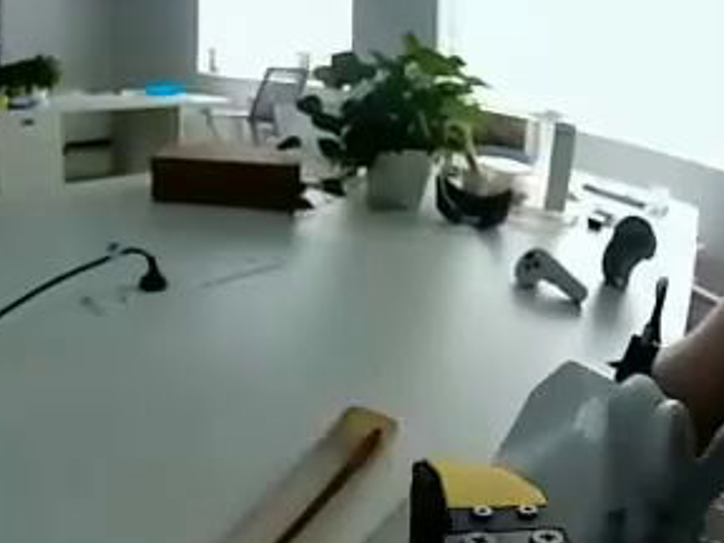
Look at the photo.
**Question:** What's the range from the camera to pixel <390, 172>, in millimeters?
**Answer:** Estimated at 1104 mm.

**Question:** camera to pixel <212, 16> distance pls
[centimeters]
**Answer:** Approximately 398 cm.

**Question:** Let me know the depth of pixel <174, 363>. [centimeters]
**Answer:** It's about 50 cm away.

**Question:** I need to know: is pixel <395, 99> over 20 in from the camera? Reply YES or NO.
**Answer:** YES

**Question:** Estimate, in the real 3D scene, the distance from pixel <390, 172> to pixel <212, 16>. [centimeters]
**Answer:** ~368 cm

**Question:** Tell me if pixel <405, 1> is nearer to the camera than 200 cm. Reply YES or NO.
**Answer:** NO

